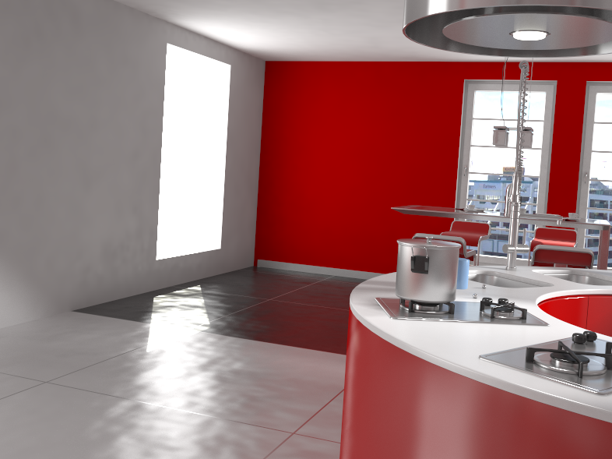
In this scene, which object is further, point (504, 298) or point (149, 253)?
point (149, 253)

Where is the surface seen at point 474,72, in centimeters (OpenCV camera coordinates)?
(190, -177, 770)

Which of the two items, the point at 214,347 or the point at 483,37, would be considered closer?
the point at 483,37

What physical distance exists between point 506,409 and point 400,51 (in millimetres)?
6393

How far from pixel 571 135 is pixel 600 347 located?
620cm

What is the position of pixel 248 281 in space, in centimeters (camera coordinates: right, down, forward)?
(-63, 57, 765)

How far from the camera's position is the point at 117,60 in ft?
19.5

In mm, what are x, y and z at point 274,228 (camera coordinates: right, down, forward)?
(-397, -12, 8725)

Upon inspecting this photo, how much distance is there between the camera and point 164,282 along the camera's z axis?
698 centimetres

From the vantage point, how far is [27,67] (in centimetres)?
502

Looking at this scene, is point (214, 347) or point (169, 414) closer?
point (169, 414)

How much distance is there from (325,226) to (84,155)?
351 cm

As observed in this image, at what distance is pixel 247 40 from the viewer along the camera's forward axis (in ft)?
24.0

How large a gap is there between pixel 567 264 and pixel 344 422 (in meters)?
3.28

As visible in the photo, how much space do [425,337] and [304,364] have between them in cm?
293

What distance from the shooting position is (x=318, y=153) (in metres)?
8.45

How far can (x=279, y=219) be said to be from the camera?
8.70 meters

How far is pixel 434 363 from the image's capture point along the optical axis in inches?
61.0

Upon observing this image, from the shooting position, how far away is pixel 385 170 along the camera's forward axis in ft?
26.7

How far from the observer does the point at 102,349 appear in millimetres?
4641

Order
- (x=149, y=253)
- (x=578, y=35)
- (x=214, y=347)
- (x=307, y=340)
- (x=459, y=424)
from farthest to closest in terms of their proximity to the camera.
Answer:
(x=149, y=253)
(x=307, y=340)
(x=214, y=347)
(x=578, y=35)
(x=459, y=424)

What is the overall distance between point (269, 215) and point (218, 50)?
7.26ft

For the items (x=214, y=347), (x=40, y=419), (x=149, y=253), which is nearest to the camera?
(x=40, y=419)
